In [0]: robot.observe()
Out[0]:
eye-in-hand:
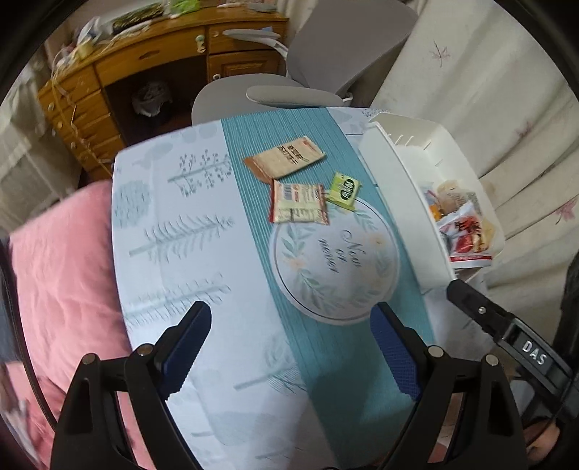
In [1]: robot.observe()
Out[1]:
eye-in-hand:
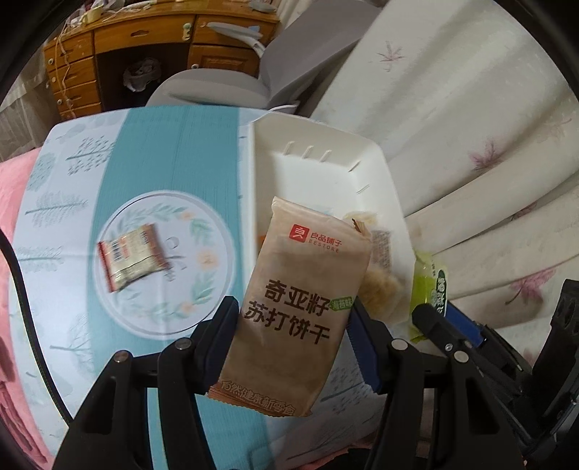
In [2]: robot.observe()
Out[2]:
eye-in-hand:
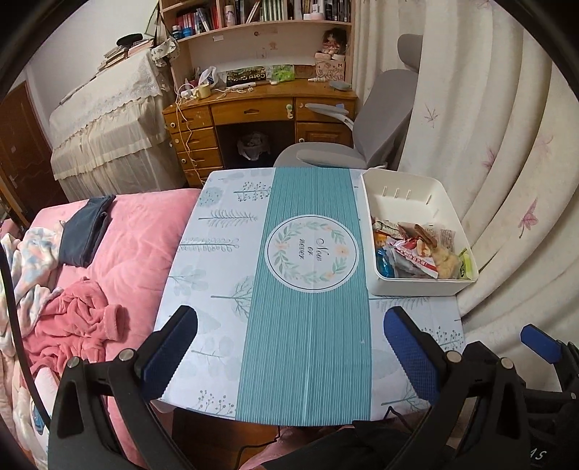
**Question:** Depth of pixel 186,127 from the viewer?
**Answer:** 1146 millimeters

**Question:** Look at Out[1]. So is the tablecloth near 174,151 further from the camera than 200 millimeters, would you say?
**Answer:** yes

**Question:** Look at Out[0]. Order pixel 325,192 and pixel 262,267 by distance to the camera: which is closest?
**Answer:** pixel 262,267

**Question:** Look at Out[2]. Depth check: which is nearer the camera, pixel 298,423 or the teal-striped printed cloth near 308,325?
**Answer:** pixel 298,423

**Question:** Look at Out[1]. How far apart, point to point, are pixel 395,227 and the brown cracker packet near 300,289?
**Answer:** 285 millimeters

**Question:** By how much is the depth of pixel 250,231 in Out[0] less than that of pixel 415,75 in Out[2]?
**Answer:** 242 millimeters

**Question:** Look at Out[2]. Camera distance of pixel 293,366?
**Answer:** 342 millimeters

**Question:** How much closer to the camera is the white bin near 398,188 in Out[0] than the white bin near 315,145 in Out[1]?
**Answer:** 53 millimeters

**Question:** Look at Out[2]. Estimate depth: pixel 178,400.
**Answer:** 296 millimeters

